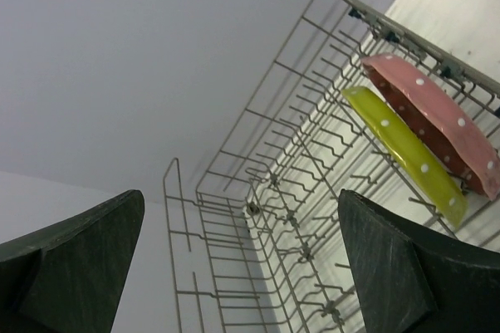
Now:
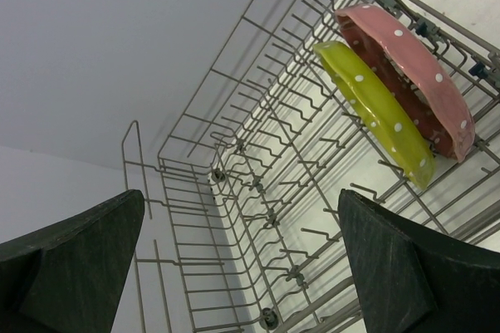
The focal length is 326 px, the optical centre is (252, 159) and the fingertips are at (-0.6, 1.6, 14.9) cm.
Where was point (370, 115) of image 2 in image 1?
[396, 157]
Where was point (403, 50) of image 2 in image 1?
[425, 97]
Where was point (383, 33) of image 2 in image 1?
[405, 82]
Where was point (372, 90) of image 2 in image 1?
[397, 133]
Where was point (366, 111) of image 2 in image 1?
[393, 154]
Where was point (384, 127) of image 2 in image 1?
[410, 168]
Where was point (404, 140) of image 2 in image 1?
[431, 180]
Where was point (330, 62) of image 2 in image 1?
[357, 107]
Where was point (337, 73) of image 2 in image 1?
[363, 117]
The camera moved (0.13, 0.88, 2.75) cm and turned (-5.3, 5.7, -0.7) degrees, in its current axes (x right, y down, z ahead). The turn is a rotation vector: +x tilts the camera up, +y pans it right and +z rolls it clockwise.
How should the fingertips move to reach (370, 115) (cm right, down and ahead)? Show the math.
Same point in image 1: (396, 157)
Lens distortion: small
Without the rotation = (396, 157) rotated by (5.3, -5.7, 0.7) degrees = (359, 129)
Disparity in y = 129 - 115 = 14 px
Pixels from centre = 129 - 159 = -30 px
Depth = (focal length · move down - pixels from centre · move ahead) / disparity = (326 · 0.88 - (-30) · 2.75) / 14 = (286.88 - (-82.5)) / 14 = 369.38 / 14 = 26.4 cm
Right of the camera = (x - centre x) · depth / focal length = (370 - 252) · 26.4 / 326 = 9.6 cm
Down from the camera = (y - centre y) · depth / focal length = (115 - 159) · 26.4 / 326 = -3.6 cm
From the fingertips = (right, down, depth) - fingertips = (9.6, -3.6, 26.4) - (-0.6, 1.6, 14.9) = (10.2, -5.2, 11.5) cm
Would closing now pinch that exact spot? no
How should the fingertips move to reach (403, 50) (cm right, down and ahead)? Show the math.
Same point in image 1: (425, 97)
Lens distortion: small
Without the rotation = (425, 97) rotated by (5.3, -5.7, 0.7) degrees = (389, 71)
Disparity in y = 71 - 50 = 21 px
Pixels from centre = 71 - 159 = -88 px
Depth = (focal length · move down - pixels from centre · move ahead) / disparity = (326 · 0.88 - (-88) · 2.75) / 21 = (286.88 - (-242)) / 21 = 528.88 / 21 = 25.2 cm
Right of the camera = (x - centre x) · depth / focal length = (403 - 252) · 25.2 / 326 = 11.7 cm
Down from the camera = (y - centre y) · depth / focal length = (50 - 159) · 25.2 / 326 = -8.4 cm
From the fingertips = (right, down, depth) - fingertips = (11.7, -8.4, 25.2) - (-0.6, 1.6, 14.9) = (12.3, -10.0, 10.3) cm
Would closing now pinch that exact spot? no
